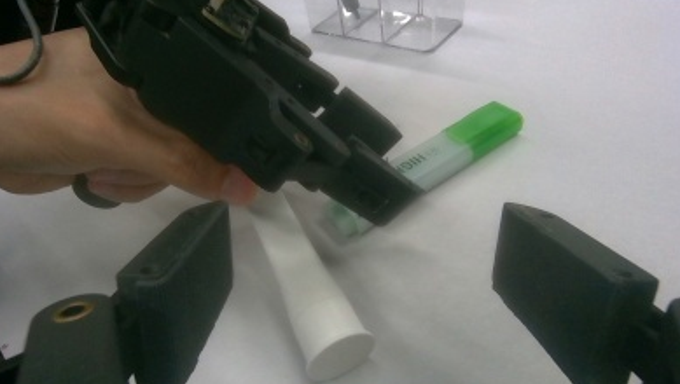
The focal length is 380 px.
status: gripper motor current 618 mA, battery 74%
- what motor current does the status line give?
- the gripper motor current is 618 mA.
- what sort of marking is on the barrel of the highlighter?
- dark printed lettering
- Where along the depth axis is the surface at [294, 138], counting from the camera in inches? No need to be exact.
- 5 inches
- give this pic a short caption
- hand and black gripper over a desk
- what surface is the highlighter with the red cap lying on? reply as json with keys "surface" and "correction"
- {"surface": "a white tabletop", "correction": "the highlighter's cap is green, not red"}
